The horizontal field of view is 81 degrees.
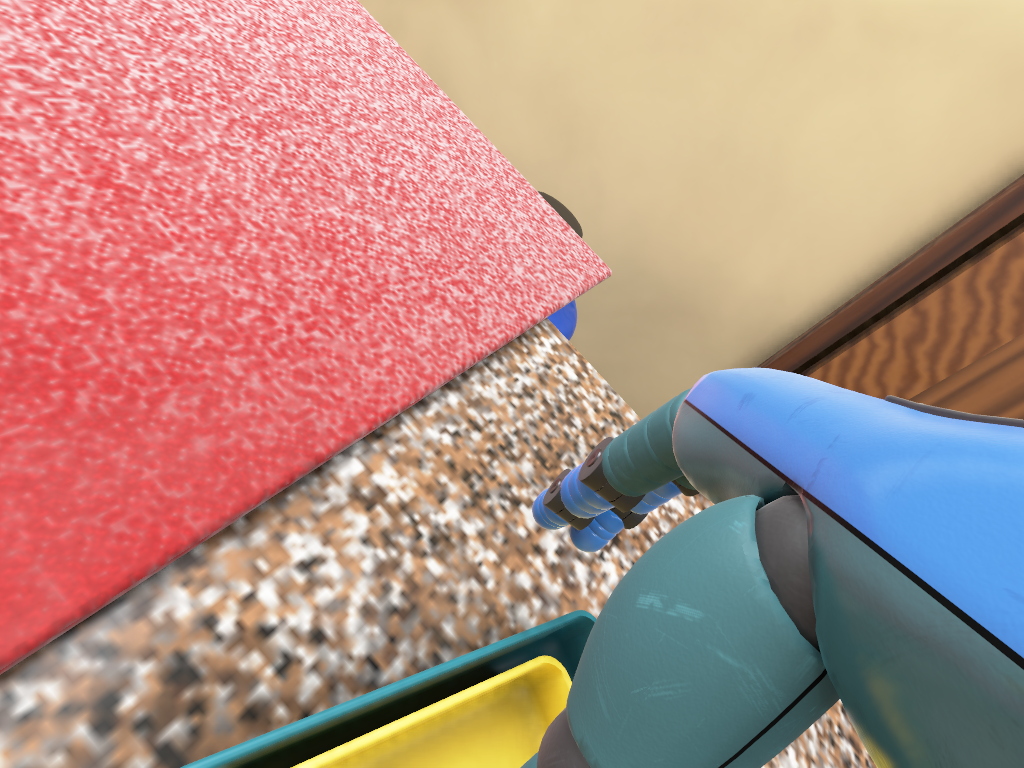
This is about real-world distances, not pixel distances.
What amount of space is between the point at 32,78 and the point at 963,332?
1.276 metres

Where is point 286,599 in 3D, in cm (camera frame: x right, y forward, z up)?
(-7.6, 20.2, -7.3)

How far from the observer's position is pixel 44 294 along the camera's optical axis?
20.6cm

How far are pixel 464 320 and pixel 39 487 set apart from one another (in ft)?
0.696

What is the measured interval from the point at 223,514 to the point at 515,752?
130mm

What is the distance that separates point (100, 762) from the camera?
0.497 feet

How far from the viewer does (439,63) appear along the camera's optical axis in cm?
141.7

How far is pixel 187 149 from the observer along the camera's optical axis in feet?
0.951

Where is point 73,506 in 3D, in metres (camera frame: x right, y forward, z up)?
(-0.128, 0.174, -0.036)

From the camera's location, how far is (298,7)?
0.452 meters

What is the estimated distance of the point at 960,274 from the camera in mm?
1022

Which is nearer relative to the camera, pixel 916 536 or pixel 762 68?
pixel 916 536

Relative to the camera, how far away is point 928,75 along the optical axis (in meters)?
1.016

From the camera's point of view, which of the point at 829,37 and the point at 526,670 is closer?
the point at 526,670

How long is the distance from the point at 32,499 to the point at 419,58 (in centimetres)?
150.9

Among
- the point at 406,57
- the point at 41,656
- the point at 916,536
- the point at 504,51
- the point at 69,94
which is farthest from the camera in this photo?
the point at 504,51

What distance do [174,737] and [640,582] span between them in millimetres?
151

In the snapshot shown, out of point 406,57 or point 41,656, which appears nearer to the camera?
point 41,656

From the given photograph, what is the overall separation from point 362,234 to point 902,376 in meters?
1.135

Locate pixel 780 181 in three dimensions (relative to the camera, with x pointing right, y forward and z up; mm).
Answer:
(528, 1176, 398)

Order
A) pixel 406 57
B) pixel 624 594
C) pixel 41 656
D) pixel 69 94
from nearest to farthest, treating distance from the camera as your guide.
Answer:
pixel 624 594
pixel 41 656
pixel 69 94
pixel 406 57

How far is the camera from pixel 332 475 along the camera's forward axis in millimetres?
240

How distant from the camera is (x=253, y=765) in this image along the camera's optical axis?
0.166m
